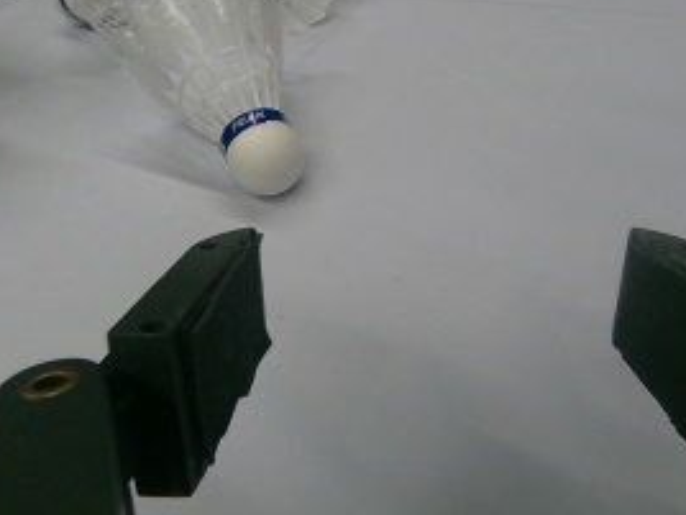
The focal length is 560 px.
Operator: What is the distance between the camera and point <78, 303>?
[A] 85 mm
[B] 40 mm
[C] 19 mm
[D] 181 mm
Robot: D
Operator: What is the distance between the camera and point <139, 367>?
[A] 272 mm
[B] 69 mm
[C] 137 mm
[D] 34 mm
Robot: B
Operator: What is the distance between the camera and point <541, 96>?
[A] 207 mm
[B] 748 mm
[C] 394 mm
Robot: A
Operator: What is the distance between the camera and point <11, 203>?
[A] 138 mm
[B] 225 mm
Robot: B
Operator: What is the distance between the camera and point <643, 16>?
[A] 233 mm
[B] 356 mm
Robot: A
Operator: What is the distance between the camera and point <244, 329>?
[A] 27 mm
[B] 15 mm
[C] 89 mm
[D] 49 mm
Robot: C
